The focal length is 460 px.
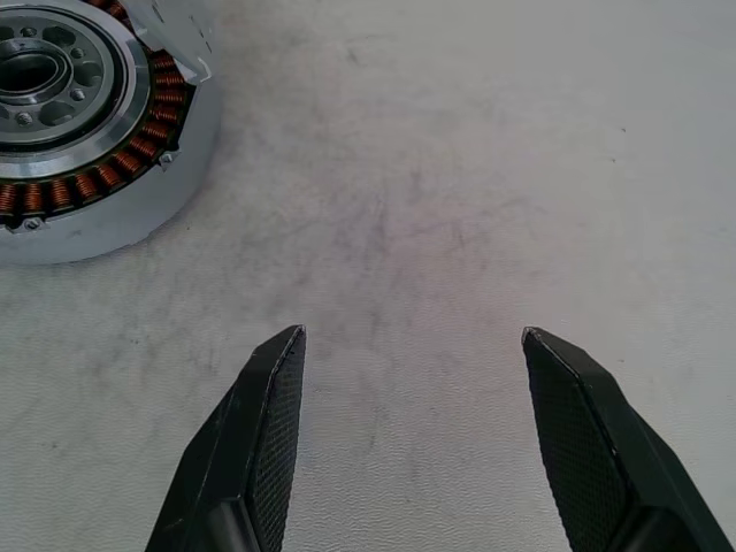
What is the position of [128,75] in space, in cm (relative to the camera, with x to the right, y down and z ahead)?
(-8.1, -6.8, 15.6)

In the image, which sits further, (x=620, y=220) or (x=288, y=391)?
(x=620, y=220)

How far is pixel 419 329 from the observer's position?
170 millimetres

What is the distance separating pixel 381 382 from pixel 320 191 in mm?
79

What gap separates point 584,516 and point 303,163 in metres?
0.154

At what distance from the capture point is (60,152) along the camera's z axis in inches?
5.66

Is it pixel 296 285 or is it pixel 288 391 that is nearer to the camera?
pixel 288 391

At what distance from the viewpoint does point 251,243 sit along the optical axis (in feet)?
0.572

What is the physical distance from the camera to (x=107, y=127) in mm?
150

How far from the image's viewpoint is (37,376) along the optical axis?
14.6cm

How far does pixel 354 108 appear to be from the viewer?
0.201 m

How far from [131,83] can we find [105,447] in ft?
0.396

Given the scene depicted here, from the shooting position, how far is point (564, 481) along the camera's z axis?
8.3 cm

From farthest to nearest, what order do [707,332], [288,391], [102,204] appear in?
[707,332], [102,204], [288,391]

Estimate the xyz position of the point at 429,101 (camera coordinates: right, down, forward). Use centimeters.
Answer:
(3.0, -7.8, 20.9)

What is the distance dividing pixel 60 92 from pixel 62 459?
118 mm

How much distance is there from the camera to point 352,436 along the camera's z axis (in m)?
0.153

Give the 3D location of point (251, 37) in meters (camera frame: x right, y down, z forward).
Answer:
(-0.051, -0.107, 0.207)

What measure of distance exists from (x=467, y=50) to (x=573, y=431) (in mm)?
203

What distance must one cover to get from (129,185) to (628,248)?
0.660 ft

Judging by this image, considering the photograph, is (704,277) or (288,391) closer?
(288,391)

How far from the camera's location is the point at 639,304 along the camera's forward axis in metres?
0.191

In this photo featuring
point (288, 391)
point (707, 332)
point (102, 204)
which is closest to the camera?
point (288, 391)
